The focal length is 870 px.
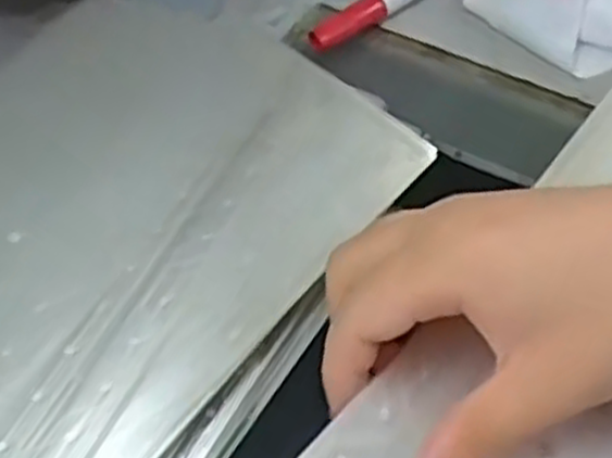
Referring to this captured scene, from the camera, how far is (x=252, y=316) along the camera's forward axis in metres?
0.34

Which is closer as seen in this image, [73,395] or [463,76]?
[73,395]

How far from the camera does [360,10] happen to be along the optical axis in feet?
1.51

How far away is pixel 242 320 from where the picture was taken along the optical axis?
1.100 feet

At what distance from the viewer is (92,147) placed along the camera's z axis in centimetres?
36.6

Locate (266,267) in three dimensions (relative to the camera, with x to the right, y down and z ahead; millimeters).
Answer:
(-15, 15, 348)

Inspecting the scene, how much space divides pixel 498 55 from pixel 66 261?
0.766 ft

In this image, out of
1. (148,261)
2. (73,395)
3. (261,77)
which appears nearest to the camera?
(73,395)

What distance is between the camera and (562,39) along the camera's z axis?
42.6cm

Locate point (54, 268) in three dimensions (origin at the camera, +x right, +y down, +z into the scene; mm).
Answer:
(-91, 14, 333)

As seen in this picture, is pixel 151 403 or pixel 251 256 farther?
pixel 251 256

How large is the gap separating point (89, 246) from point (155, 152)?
0.164ft

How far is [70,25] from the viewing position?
0.41 m

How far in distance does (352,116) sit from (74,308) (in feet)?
0.47

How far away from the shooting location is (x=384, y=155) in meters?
0.39

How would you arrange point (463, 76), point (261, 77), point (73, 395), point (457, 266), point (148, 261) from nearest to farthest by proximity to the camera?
1. point (457, 266)
2. point (73, 395)
3. point (148, 261)
4. point (261, 77)
5. point (463, 76)

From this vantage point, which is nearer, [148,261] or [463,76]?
[148,261]

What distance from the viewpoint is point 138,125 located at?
14.76 inches

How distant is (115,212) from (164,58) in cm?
9.1

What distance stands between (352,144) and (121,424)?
0.15 meters

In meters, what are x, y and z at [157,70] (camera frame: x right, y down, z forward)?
(-0.066, -0.071, 0.396)

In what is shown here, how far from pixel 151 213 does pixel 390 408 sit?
4.77 inches

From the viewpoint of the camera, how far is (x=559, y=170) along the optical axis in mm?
371
